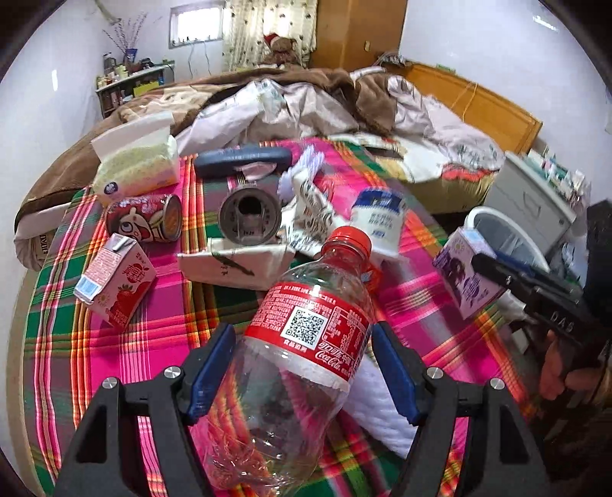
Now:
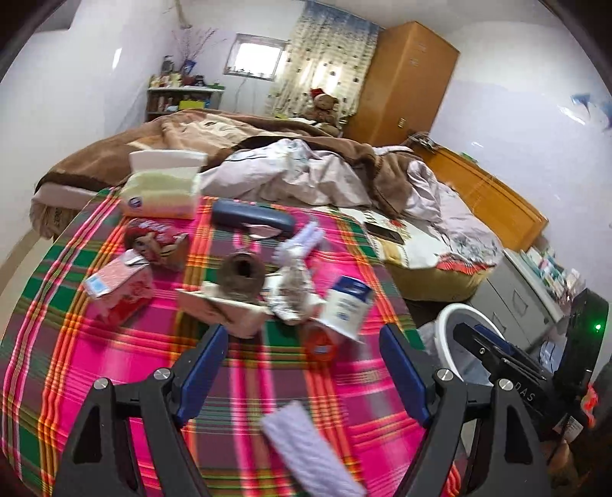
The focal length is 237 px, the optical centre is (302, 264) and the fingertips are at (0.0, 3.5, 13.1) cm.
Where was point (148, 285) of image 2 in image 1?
[146, 266]
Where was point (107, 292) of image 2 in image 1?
[100, 290]
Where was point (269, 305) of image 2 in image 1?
[290, 243]
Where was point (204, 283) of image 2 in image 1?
[208, 241]
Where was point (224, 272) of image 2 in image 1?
[229, 216]
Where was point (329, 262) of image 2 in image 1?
[339, 184]
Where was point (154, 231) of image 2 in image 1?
[137, 205]
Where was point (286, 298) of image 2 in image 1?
[306, 230]
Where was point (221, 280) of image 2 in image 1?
[228, 227]
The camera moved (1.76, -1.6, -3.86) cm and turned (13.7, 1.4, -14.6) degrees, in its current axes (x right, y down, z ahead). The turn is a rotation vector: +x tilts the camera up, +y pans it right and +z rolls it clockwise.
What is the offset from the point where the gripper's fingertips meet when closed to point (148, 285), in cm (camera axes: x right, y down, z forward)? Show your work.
In image 1: (146, 266)
Lens distortion: too large to triangulate
Estimated depth ≈ 21.8 cm
Right of the camera ≈ -16.8 cm
Down from the camera ≈ 2.3 cm
Offset = (right, down, depth) - fingertips = (-16.8, 2.3, 21.8) - (0.0, 3.5, 13.1) = (-16.8, -1.2, 8.7) cm
Between the fingers? no
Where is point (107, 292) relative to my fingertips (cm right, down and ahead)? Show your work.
In image 1: (100, 290)
Lens distortion: too large to triangulate
Estimated depth ≈ 16.4 cm
Right of the camera ≈ -18.2 cm
Down from the camera ≈ 2.6 cm
Offset = (right, down, depth) - fingertips = (-18.2, 2.6, 16.4) - (0.0, 3.5, 13.1) = (-18.2, -0.9, 3.3) cm
Between the fingers? no
